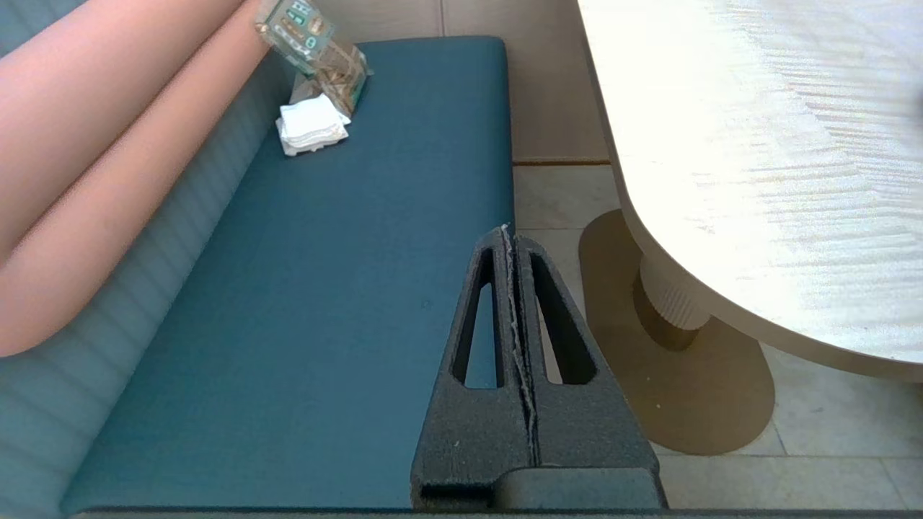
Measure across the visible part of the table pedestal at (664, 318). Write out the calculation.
Real size ≈ 72.9 cm
Edge pixels: (609, 212), (734, 450)
Apparent size = √((734 - 609)² + (450 - 212)²) = 269 px
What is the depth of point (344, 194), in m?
0.907
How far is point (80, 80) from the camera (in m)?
0.560
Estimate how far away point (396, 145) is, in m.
1.004
